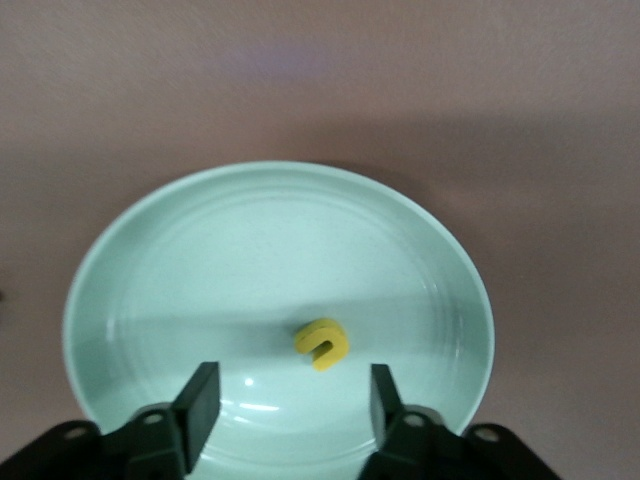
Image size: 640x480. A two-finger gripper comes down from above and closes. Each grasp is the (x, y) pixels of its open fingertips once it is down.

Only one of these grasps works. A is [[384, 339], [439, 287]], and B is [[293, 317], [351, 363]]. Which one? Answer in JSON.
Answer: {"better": "B", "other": "misses"}

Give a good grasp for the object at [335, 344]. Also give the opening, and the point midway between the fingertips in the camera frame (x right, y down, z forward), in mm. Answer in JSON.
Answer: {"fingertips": [[275, 344], [367, 338]], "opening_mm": 47, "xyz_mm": [-1, 52, 200]}

